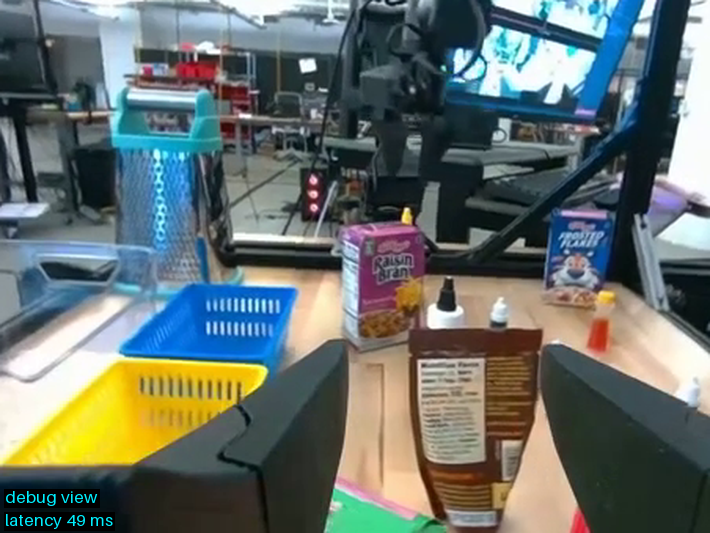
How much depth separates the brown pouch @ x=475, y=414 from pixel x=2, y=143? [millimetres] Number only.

3192

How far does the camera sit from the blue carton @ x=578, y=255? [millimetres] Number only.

702

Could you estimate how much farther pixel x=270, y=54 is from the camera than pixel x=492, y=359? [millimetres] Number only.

3262

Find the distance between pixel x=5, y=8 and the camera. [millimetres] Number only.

3283

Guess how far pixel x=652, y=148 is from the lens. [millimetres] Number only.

706

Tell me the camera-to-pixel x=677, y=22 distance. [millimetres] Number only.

652

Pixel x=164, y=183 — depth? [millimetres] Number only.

667

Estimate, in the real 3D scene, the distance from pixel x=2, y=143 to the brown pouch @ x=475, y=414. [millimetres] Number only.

4053

